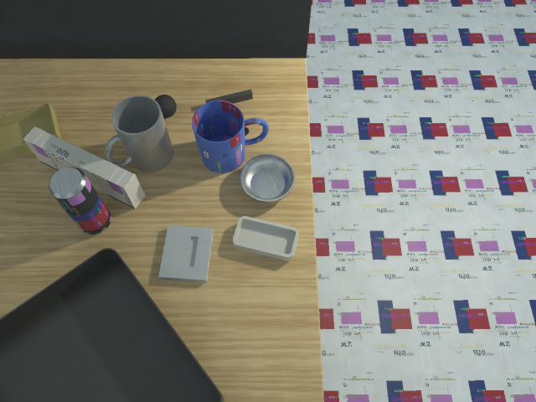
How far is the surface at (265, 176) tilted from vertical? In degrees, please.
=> 90°.
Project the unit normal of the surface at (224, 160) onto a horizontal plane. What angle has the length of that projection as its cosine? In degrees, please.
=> 2°.
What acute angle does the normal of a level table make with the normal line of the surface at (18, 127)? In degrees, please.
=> 1°.
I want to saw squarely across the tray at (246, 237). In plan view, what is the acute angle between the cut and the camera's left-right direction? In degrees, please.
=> 75°.
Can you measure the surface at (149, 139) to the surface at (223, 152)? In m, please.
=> 0.118m.
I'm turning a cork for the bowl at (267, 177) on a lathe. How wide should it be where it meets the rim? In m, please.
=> 0.087m.
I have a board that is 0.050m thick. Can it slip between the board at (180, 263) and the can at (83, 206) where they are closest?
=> Yes.
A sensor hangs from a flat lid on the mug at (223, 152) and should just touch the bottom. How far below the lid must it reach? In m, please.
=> 0.094m.
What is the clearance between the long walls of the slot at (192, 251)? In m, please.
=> 0.012m.
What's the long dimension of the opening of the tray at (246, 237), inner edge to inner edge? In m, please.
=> 0.091m.
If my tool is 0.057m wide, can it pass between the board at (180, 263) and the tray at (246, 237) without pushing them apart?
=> No.
